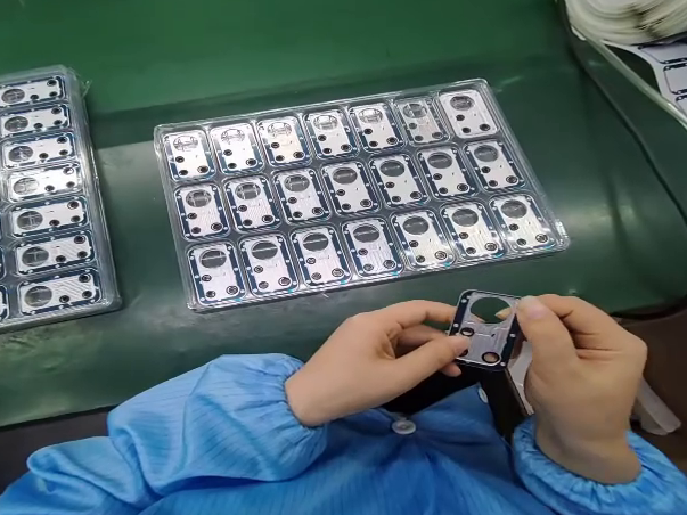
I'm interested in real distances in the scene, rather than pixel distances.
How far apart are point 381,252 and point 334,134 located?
0.153 meters

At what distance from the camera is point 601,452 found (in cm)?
22.6

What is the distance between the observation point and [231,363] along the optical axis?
0.233 meters

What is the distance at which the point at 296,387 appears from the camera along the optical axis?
0.210 m

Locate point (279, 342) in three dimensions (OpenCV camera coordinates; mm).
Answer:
(-53, 91, 288)

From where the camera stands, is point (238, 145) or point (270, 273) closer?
point (270, 273)

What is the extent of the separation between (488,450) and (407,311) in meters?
0.254

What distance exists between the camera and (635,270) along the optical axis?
34.6 centimetres

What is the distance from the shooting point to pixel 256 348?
0.933 ft

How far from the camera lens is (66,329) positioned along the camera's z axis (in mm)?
271

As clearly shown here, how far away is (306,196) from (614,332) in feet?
0.801

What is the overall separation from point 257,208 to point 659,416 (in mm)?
953

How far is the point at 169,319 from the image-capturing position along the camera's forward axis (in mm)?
284

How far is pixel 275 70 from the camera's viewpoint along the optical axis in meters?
0.388

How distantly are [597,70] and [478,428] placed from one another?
1.589 feet

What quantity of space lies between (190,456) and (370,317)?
0.147 metres

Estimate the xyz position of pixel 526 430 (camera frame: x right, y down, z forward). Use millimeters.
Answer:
(137, 175, 290)

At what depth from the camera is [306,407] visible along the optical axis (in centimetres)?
20.2

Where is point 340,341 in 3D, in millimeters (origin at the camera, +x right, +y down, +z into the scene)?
(-3, 68, 221)
